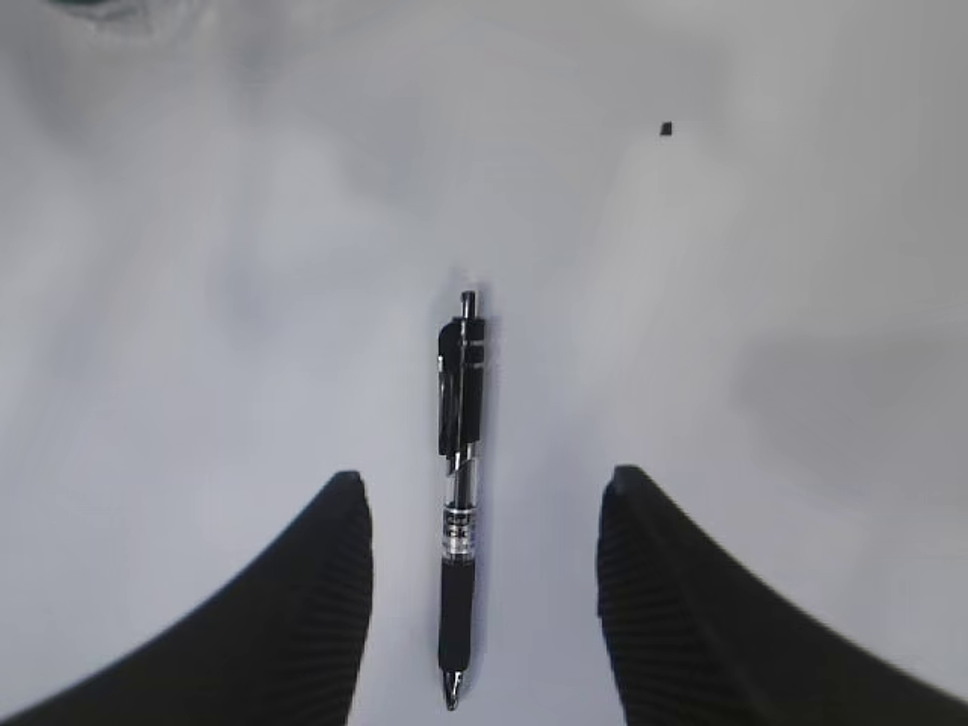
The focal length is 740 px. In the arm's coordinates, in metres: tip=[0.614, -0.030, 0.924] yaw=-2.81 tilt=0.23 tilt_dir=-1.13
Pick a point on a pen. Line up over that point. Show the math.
Pen: at (462, 484)
Going straight down, the gripper lands at: (482, 333)
Gap right in the image: about -0.007 m
Gap up in the image: about -0.051 m
Image right, in the arm's axes = (cos(yaw), sin(yaw)) = (cos(-2.81), sin(-2.81)) = (-0.946, -0.326)
Image up, in the arm's axes = (-sin(yaw), cos(yaw)) = (0.326, -0.946)
Move = gap right * image right + gap up * image up = -0.007 * (-0.946, -0.326) + (-0.051) * (0.326, -0.946) = (-0.010, 0.051) m
Target = tip + move = (0.614, -0.030) + (-0.010, 0.051) = (0.604, 0.021) m
Distance to move = sqrt((-0.010)^2 + 0.051^2) = 0.052 m
Lined up already (within 0.02 m)? 0.052 >= 0.02, so no
